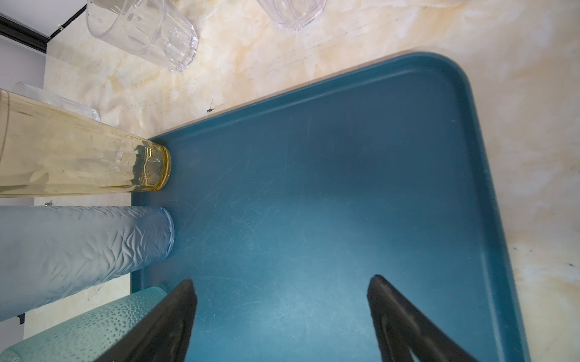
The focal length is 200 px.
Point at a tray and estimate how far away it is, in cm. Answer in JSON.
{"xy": [345, 188], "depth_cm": 18.0}
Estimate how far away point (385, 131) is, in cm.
17.1
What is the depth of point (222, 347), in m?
0.22
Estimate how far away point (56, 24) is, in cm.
50.6
